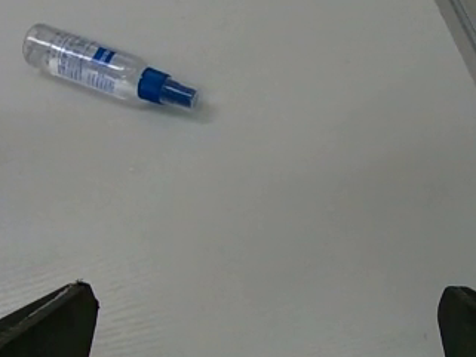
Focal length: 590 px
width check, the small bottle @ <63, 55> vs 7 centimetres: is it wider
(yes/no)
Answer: no
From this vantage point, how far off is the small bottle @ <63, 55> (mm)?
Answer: 404
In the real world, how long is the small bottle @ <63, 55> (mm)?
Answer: 130
